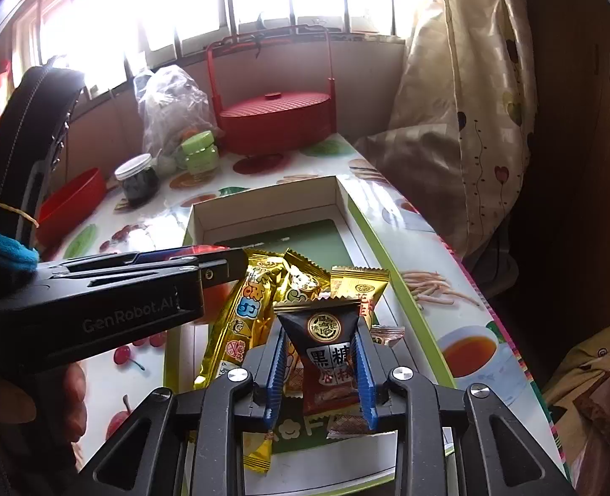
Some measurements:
Q: How far does the dark packet seen at (328, 350) lie from the point of view of this shot in inches?
A: 4.0 inches.
Q: Depth to the open box seen at (267, 207), please. Answer in inches.
A: 10.1 inches.
Q: Let me check the distance from the spot at pixel (195, 127) to the gold packets seen at (271, 290). Answer in inches.
A: 15.8 inches.
Q: Looking at this photo, is the spot at pixel (365, 325) farther from the camera than the gold packets seen at (271, 290)? Write 1 for yes and 0 for no.
A: 0
Q: Range to the spot at pixel (195, 127) in inches?
A: 16.1 inches.
